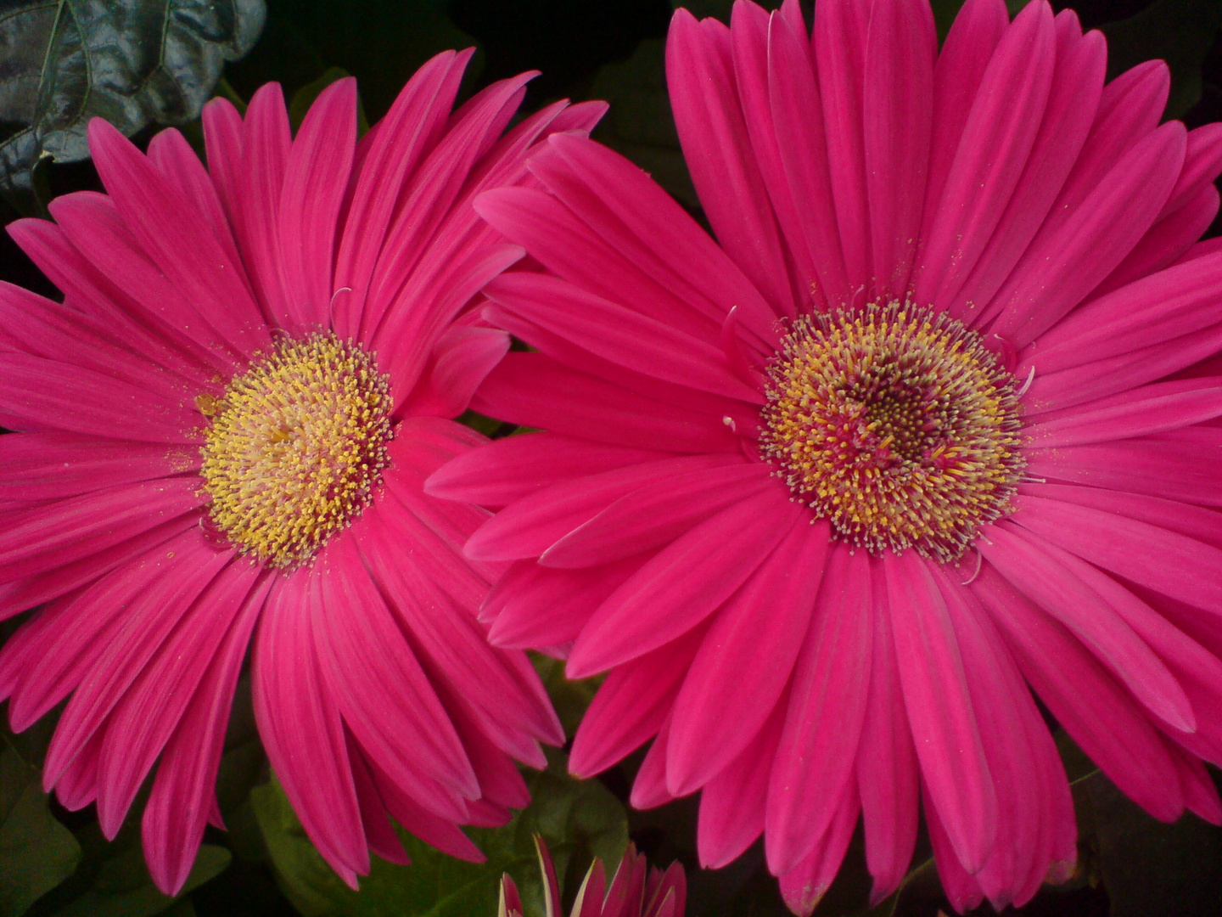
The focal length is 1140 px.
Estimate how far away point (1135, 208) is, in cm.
12.1
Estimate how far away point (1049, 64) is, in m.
0.118
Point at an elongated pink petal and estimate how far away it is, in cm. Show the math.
Pixel: (886, 756)
Edges: (877, 560), (888, 892)
Size in pixels = sqrt((888 - 877)^2 + (892 - 560)^2) = 332 px
True size ≈ 3.2 cm
Distance = focal length * true size / size in pixels = 1140 * 3.2 / 332 = 11.0 cm
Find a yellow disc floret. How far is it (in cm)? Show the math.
Pixel: (894, 427)
Edges: (785, 339), (1002, 514)
Size in pixels = sqrt((1002 - 785)^2 + (514 - 339)^2) = 279 px
True size ≈ 3.4 cm
Distance = focal length * true size / size in pixels = 1140 * 3.4 / 279 = 13.9 cm
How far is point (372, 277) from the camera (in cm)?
12.8
